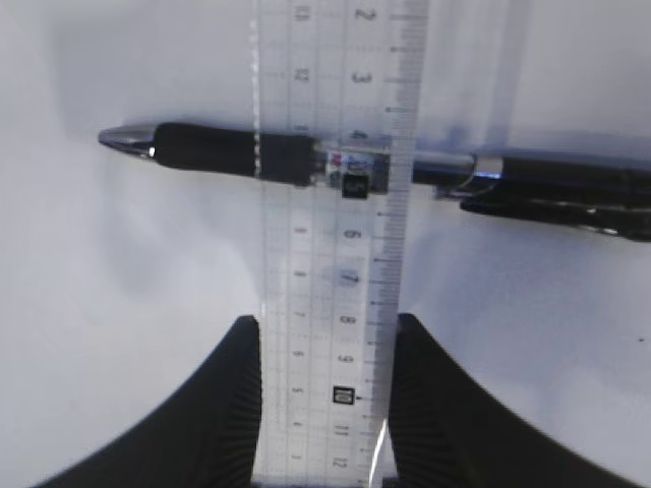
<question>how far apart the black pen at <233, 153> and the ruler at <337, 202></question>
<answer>2.8 cm</answer>
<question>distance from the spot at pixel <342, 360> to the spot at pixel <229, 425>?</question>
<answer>5.4 cm</answer>
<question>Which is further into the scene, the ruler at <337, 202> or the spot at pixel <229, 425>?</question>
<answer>the ruler at <337, 202></answer>
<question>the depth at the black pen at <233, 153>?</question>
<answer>12.0 cm</answer>
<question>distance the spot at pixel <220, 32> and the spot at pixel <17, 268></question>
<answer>9.7 cm</answer>
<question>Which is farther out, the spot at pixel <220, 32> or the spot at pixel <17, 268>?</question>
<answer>the spot at pixel <17, 268></answer>
